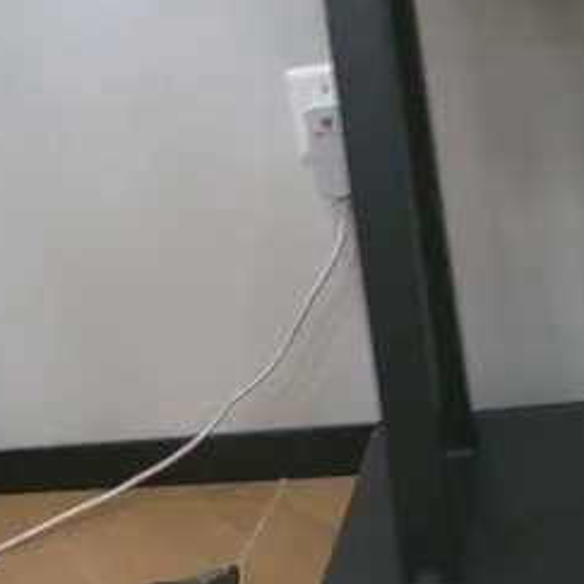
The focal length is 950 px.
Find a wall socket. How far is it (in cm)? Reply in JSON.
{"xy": [313, 87], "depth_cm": 89.2}
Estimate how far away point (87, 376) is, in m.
1.06
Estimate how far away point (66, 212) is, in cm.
99.0
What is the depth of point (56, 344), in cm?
105.4
